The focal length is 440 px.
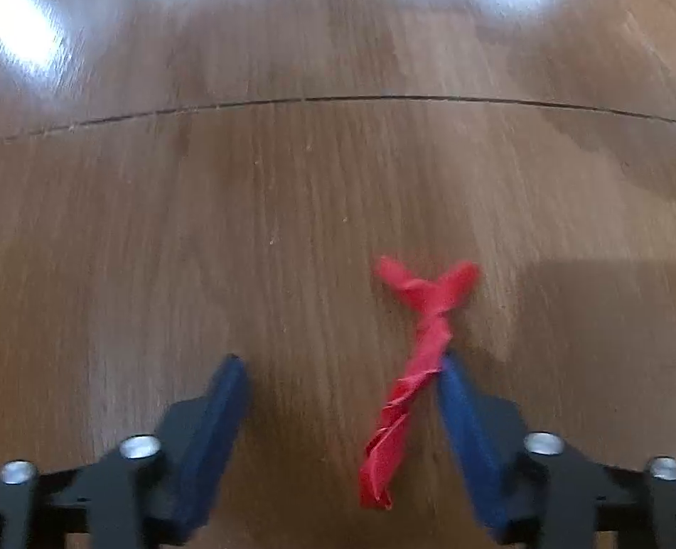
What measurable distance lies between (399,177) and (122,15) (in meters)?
0.153

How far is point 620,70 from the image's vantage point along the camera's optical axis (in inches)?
6.83

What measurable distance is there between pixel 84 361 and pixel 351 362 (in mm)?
86

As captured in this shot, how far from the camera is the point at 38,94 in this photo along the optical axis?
14.9cm

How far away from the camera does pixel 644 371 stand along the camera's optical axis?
13.3cm

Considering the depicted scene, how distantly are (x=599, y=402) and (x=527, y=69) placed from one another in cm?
14.1

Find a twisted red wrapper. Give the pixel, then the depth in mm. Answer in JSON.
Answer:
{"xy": [418, 368], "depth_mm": 123}

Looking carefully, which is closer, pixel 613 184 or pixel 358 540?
pixel 358 540

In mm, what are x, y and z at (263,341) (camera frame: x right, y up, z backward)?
(-22, -20, -129)

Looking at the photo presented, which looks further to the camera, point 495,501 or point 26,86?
point 26,86

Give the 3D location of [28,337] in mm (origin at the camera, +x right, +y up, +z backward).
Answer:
(-107, -23, -123)

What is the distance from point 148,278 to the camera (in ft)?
0.433

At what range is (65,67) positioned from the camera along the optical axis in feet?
0.505

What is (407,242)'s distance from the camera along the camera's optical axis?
140 millimetres

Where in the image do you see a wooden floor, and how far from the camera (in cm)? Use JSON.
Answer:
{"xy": [121, 234], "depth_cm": 13.5}

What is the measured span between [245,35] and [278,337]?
12.5 centimetres

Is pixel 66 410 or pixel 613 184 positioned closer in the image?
pixel 66 410

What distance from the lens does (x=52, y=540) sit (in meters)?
0.060

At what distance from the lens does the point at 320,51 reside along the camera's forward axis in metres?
0.161
